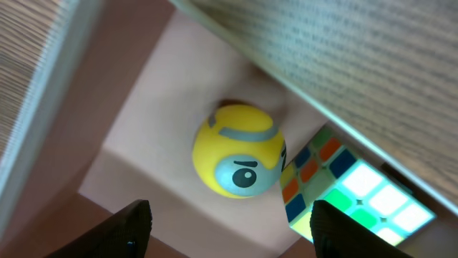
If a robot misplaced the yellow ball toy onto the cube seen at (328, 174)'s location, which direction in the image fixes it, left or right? left
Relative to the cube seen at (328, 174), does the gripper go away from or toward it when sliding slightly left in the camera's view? away from
